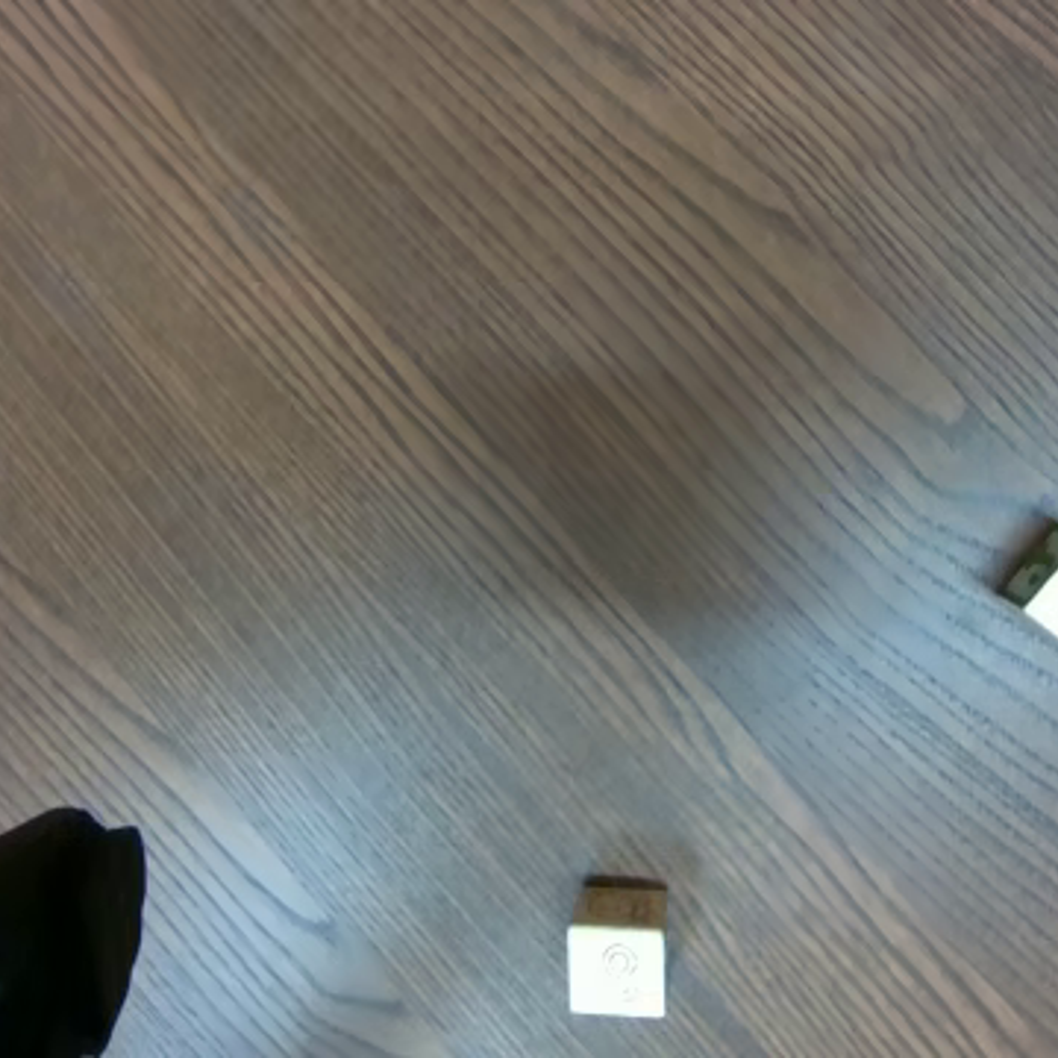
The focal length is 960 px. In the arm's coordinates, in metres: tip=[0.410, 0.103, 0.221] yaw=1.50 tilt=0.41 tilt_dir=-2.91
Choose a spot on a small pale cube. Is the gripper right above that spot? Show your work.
Small pale cube: pixel (615, 936)
Where the gripper would land: (659, 590)
Gap right in the picture ≈ -0.011 m
Gap up in the picture ≈ -0.107 m
Picture right, in the arm's axes = (cos(yaw), sin(yaw)) = (cos(1.50), sin(1.50)) = (0.071, 0.997)
Picture up, in the arm's axes = (-sin(yaw), cos(yaw)) = (-0.997, 0.071)
Move = gap right · picture right + gap up · picture up = -0.011 · (0.071, 0.997) + (-0.107) · (-0.997, 0.071) = (0.106, -0.019) m
Goal = tip + move = (0.410, 0.103) + (0.106, -0.019) = (0.516, 0.084) m
Distance to move = √(0.106² + (-0.019)²) = 0.108 m
Lined up (within 0.02 m)? 0.108 ≥ 0.02, so no
